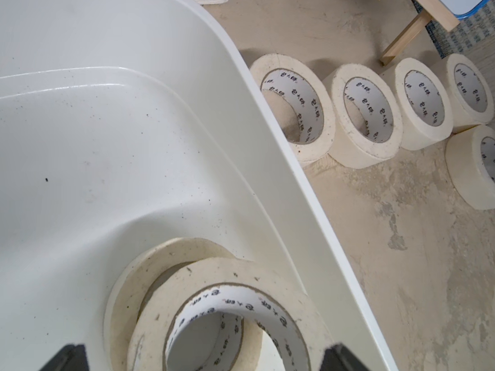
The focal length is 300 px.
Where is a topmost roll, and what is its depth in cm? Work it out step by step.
Location: (471, 103)
Edge pixels: (451, 54), (476, 125)
Size in the image = √((476 - 451)² + (125 - 54)²) = 75 px
Actual size ≈ 11.4 cm
Distance from the camera = focal length × actual size / size in the image = 300 × 11.4 / 75 = 45.6 cm
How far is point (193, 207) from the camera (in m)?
0.267
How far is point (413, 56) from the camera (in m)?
0.486
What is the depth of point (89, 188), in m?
0.235
